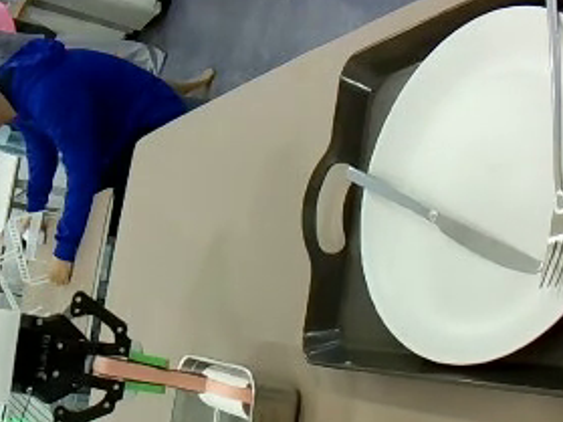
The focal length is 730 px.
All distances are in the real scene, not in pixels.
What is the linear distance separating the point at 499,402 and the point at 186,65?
140.61 inches

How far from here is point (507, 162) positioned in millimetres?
497

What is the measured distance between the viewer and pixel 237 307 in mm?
822

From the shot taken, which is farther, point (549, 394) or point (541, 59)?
point (541, 59)

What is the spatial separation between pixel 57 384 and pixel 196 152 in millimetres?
478

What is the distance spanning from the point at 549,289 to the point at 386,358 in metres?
0.171

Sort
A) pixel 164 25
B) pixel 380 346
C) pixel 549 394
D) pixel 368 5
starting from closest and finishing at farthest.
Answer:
pixel 549 394, pixel 380 346, pixel 368 5, pixel 164 25

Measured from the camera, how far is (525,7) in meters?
0.515

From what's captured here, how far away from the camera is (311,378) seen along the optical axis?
66.0cm

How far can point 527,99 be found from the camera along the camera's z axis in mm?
495

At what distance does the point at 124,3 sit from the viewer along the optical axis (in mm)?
4411

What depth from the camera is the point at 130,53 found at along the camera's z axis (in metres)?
4.465

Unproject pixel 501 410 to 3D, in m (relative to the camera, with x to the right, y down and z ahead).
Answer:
(0.148, 0.131, 0.461)

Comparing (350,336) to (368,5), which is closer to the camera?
(350,336)

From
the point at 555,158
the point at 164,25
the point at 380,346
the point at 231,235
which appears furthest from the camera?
the point at 164,25

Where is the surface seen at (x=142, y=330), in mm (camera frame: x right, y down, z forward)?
(-208, 176, 1069)

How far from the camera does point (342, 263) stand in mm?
646

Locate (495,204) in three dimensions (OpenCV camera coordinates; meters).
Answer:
(0.149, -0.006, 0.498)

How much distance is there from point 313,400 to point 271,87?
397 millimetres

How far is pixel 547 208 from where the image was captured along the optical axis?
456 mm

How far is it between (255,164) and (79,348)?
0.327 metres

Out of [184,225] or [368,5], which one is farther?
[368,5]

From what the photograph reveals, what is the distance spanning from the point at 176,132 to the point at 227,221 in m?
0.291
